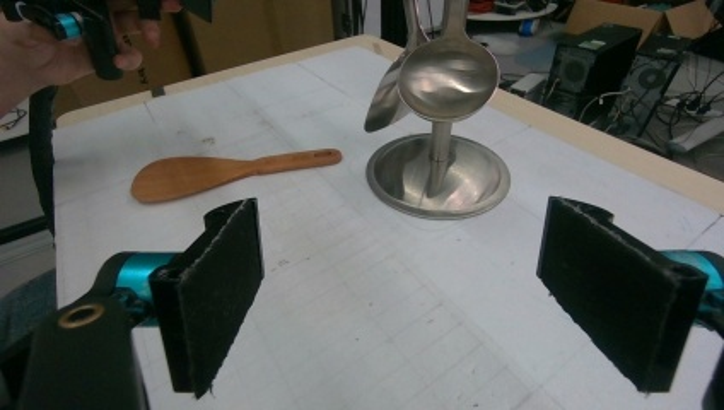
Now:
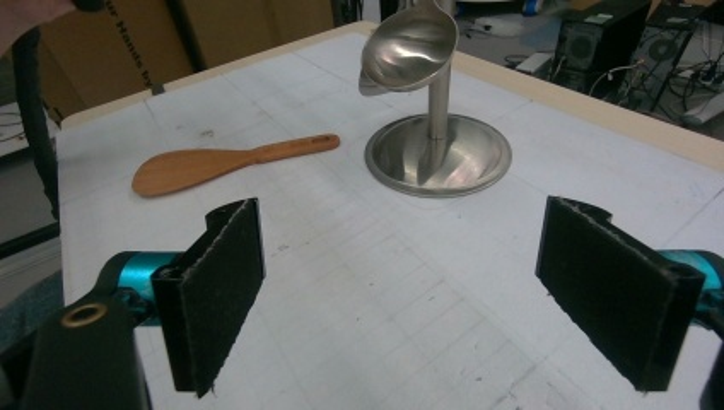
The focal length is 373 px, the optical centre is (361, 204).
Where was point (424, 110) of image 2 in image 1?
[427, 130]
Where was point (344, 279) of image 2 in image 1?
[343, 297]
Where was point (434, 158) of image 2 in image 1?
[435, 179]
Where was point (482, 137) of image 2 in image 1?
[481, 160]
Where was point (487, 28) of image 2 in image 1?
[484, 45]
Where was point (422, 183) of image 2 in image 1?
[422, 204]
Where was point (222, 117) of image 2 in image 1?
[224, 124]
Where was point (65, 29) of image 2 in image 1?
hidden
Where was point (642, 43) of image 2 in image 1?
[633, 71]
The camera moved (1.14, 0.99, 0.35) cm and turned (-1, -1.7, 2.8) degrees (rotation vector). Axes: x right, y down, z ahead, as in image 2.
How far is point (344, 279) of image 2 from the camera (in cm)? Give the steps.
Same point in image 1: (343, 297)
Lens distortion: small
Without the rotation = (343, 297) rotated by (1, 1.7, -2.8) degrees = (359, 291)
Shift in x = 359 - 344 = 15 px
Pixels from centre = 359 - 361 = -2 px
Depth = (focal length * move right - pixels from centre * move ahead) / shift = (373 * 1.14 - (-2) * 0.35) / 15 = (425.22 - (-0.7)) / 15 = 425.92 / 15 = 28.4 cm
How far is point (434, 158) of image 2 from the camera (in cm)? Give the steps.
Same point in image 1: (435, 179)
Lens distortion: small
Without the rotation = (435, 179) rotated by (1, 1.7, -2.8) degrees = (445, 168)
Shift in x = 445 - 434 = 11 px
Pixels from centre = 445 - 361 = 84 px
Depth = (focal length * move right - pixels from centre * move ahead) / shift = (373 * 1.14 - 84 * 0.35) / 11 = (425.22 - 29.4) / 11 = 395.82 / 11 = 36.0 cm
